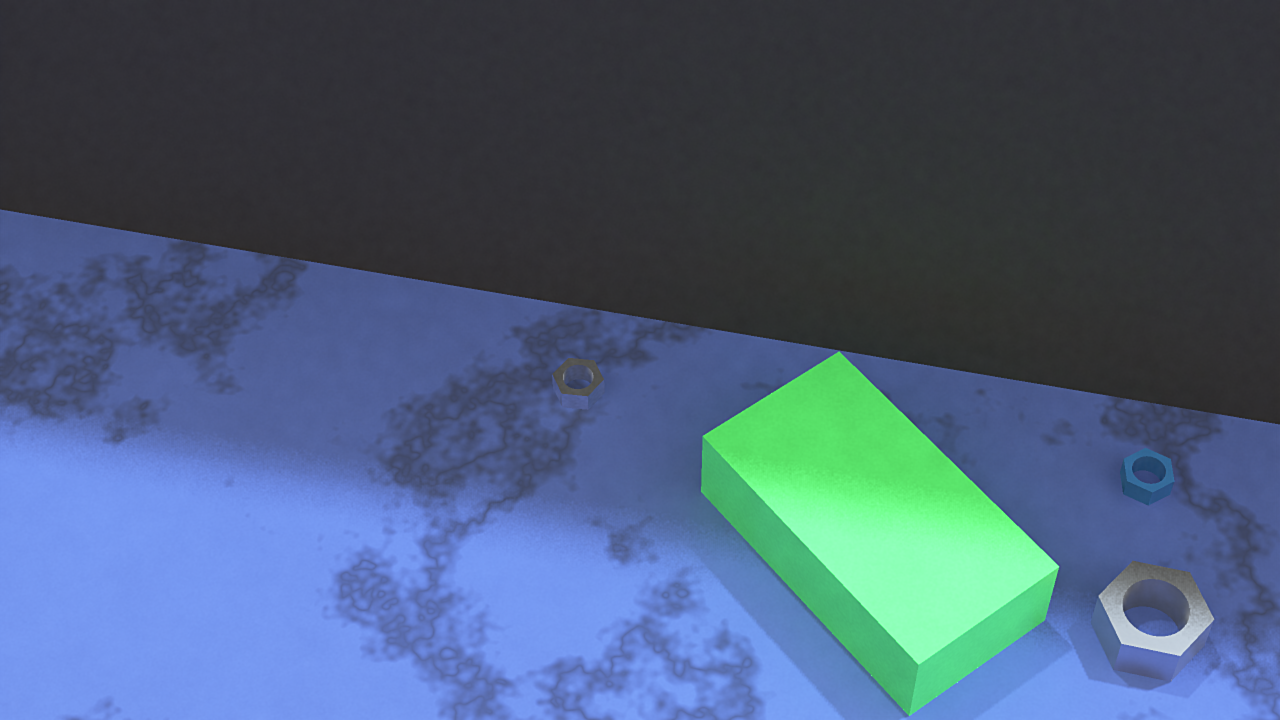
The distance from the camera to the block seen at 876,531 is 428 millimetres.
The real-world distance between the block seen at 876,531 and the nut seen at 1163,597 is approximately 59 millimetres.
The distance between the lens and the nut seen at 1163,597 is 436 millimetres.
